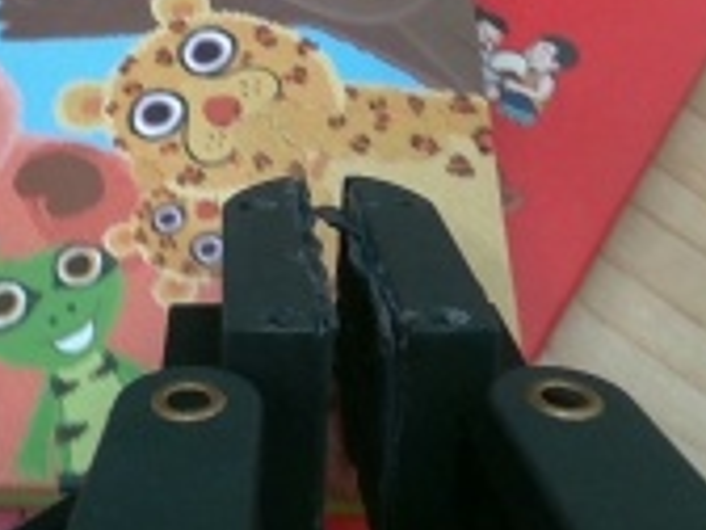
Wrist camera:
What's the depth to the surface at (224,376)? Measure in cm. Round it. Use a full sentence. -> Measured from the camera, the surface at (224,376) is 7 cm away.
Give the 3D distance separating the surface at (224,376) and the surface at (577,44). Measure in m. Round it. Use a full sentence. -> The straight-line distance between the surface at (224,376) and the surface at (577,44) is 0.11 m.
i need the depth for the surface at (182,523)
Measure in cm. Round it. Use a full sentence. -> The distance between the lens and the surface at (182,523) is 5 cm.
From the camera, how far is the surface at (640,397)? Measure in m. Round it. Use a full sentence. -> The surface at (640,397) has a depth from the camera of 0.14 m.
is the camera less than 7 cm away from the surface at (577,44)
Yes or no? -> no
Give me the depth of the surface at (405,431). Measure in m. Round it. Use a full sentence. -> The z-distance from the camera to the surface at (405,431) is 0.07 m.
